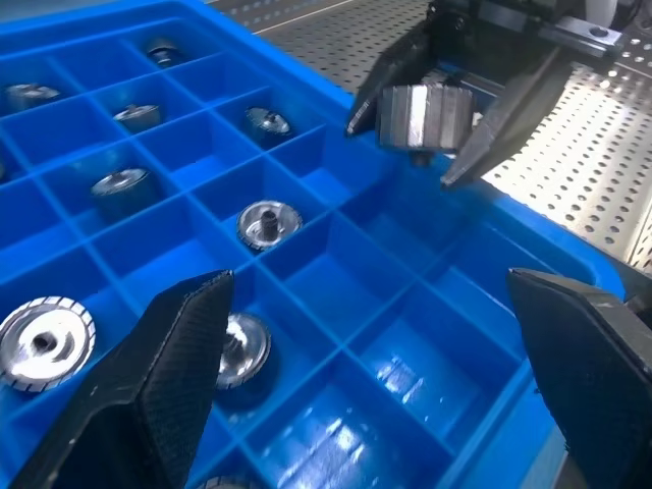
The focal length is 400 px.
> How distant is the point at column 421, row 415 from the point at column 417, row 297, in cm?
Roughly 5.5 cm
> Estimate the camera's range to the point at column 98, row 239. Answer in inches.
Roughly 7.4 in
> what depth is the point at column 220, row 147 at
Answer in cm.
Roughly 25.8 cm
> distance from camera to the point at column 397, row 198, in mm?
Roughly 245 mm
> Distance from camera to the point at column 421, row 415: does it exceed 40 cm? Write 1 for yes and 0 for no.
0
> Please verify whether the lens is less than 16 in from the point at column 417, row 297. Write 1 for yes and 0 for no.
1
